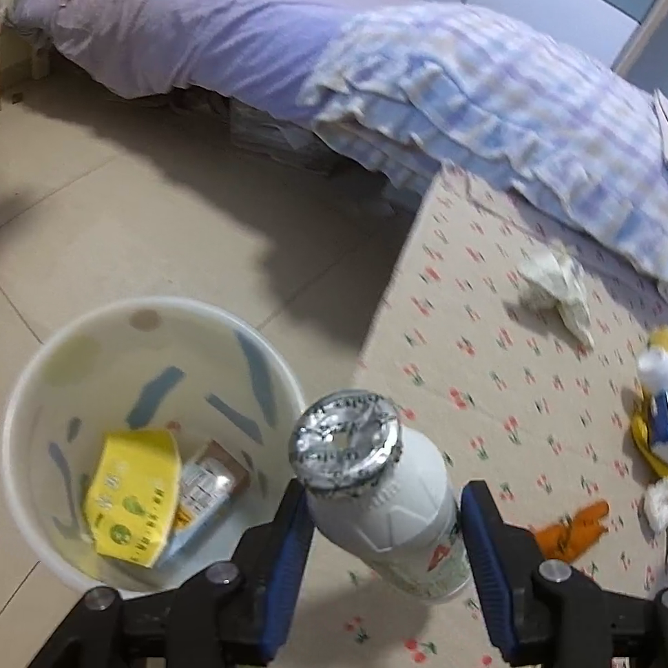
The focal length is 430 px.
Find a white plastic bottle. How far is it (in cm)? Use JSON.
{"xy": [386, 496], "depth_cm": 8.9}
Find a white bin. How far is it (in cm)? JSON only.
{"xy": [25, 449], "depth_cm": 17.2}
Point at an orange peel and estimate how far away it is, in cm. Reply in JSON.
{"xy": [573, 531], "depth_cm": 23.2}
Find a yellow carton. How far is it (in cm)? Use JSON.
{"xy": [132, 500], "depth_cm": 26.8}
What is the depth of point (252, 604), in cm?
6.9
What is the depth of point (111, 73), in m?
0.621
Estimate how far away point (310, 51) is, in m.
0.479
